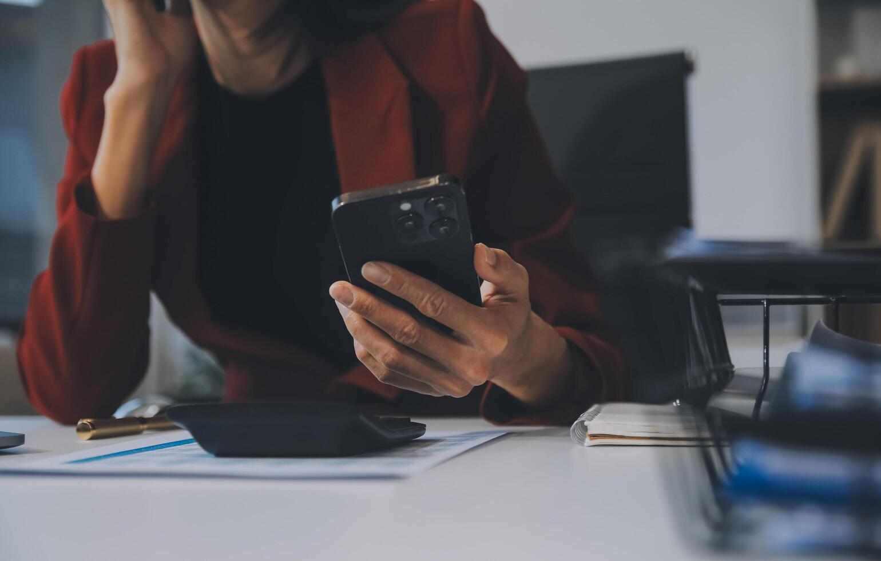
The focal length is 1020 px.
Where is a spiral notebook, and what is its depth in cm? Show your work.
Pixel: (639, 426)
Endpoints: (572, 424), (705, 426)
Span in the image = sqrt((705 - 572)^2 + (426 - 424)^2) = 133 px
Physical span: about 9.2 cm
Distance from the camera = focal length * physical span / span in the image = 1020 * 9.2 / 133 = 70.6 cm
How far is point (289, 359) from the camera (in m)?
1.213
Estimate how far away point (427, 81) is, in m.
1.209
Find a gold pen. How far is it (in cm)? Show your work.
Pixel: (120, 427)
Endpoints: (76, 430), (179, 427)
Span in the image = sqrt((179 - 76)^2 + (430 - 427)^2) = 103 px
Physical span: about 8.3 cm
Distance from the camera = focal length * physical span / span in the image = 1020 * 8.3 / 103 = 82.2 cm
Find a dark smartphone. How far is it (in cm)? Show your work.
Pixel: (409, 234)
Endpoints: (332, 213), (473, 252)
Span in the image = sqrt((473 - 332)^2 + (252 - 213)^2) = 146 px
Physical span: about 9.9 cm
Distance from the camera = focal length * physical span / span in the image = 1020 * 9.9 / 146 = 69.2 cm
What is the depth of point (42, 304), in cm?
115.4
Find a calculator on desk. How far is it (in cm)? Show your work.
Pixel: (290, 428)
Endpoints: (169, 419), (423, 433)
Span in the image = sqrt((423 - 169)^2 + (433 - 419)^2) = 254 px
Physical span: about 15.8 cm
Distance from the camera = focal length * physical span / span in the image = 1020 * 15.8 / 254 = 63.4 cm
